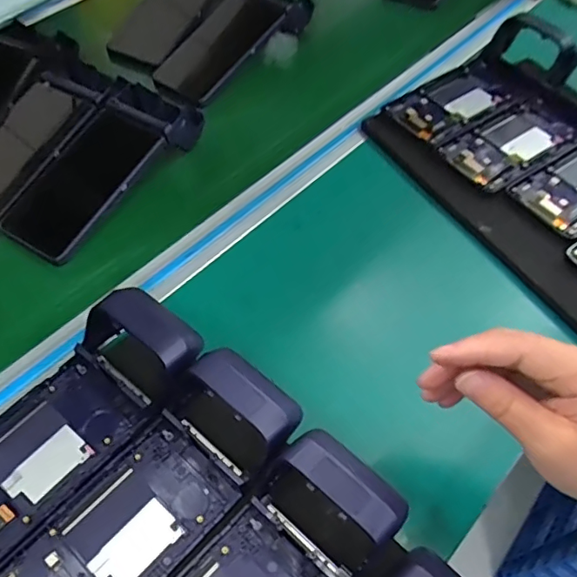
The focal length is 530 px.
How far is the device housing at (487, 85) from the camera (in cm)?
56.9
